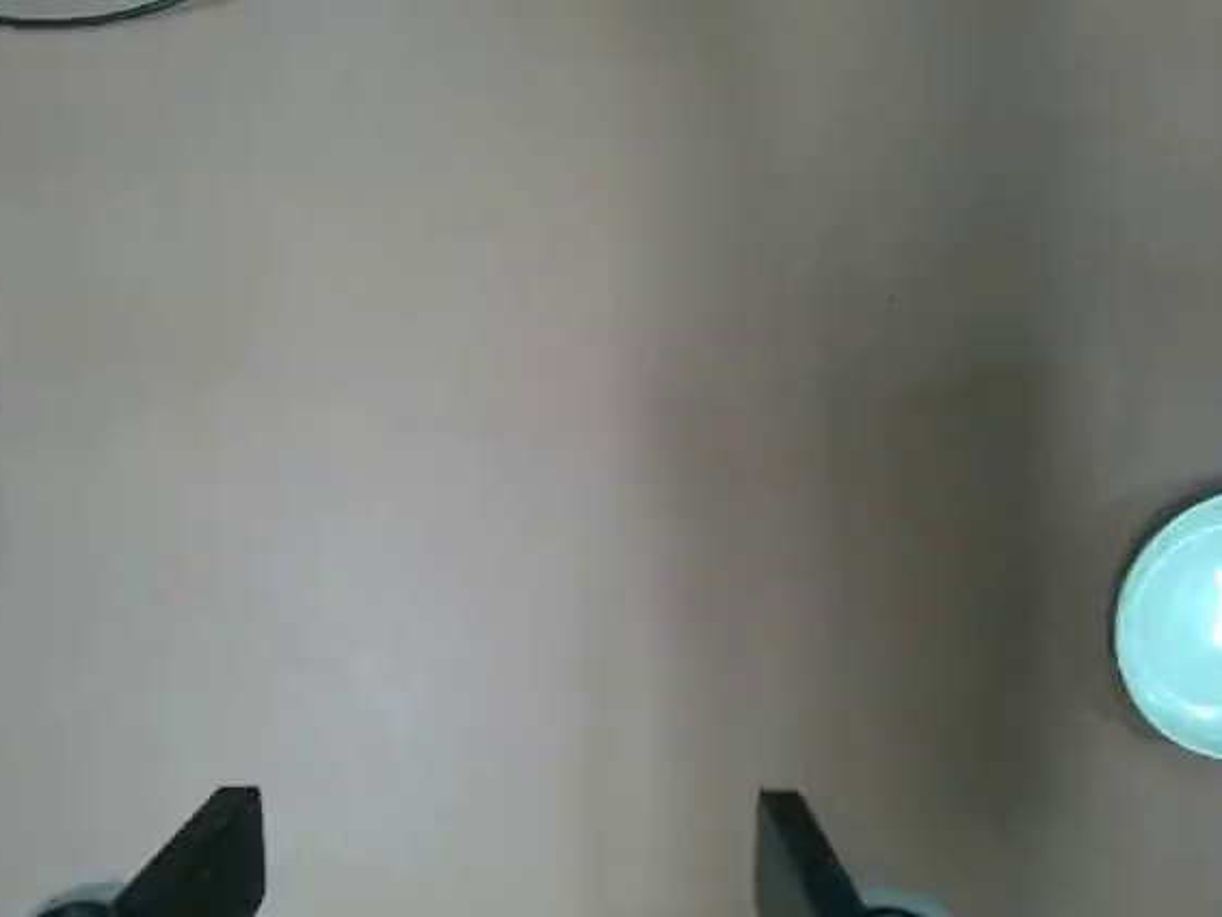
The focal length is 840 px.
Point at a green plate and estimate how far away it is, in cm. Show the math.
Pixel: (1192, 630)
Opposite edges: (1178, 507), (1178, 745)
Span in pixels = 745 - 507 = 238 px
Real span ~ 17.2 cm
Distance from the camera = focal length * real span / span in pixels = 840 * 17.2 / 238 = 60.7 cm
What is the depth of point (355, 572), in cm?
61.1
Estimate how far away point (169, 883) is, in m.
0.110
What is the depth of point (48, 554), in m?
0.610
